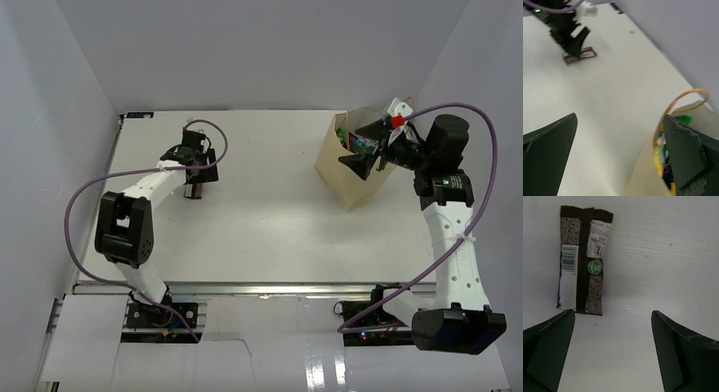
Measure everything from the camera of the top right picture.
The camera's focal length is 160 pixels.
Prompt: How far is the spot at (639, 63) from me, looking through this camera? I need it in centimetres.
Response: 69.7 centimetres

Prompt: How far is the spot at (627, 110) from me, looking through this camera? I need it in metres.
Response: 0.565 metres

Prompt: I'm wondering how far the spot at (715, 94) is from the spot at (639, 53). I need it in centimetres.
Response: 36.1 centimetres

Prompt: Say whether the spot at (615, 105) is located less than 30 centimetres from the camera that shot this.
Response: No

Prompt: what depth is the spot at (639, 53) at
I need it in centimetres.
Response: 73.0 centimetres

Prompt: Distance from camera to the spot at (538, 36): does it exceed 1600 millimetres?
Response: No

